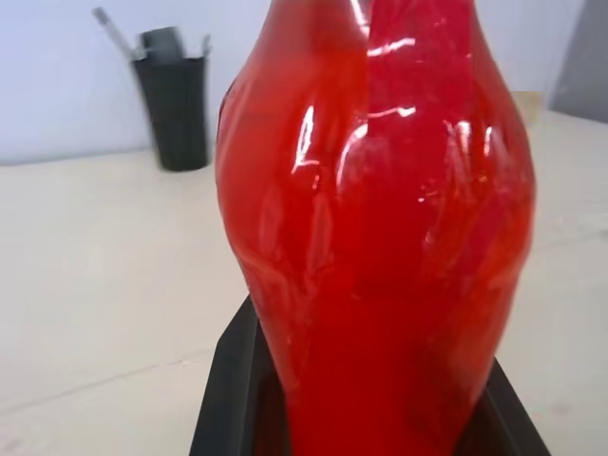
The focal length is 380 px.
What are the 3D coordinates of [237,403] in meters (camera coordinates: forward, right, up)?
(0.057, -0.010, -0.027)

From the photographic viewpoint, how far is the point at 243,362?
6.3 centimetres

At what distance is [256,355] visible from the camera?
6.4 centimetres

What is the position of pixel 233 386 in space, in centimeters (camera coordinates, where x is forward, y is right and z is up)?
(6.0, -1.1, -2.5)

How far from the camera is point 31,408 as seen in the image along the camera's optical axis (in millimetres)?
170

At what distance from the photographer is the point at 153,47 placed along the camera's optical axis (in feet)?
1.213

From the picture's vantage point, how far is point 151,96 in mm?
384

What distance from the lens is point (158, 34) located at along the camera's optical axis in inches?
14.82

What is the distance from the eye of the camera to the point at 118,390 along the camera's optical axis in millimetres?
179

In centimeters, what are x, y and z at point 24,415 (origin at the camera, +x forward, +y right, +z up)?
(16.7, -12.5, -8.3)

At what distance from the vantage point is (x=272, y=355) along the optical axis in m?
0.065

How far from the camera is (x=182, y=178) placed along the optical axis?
0.409 metres
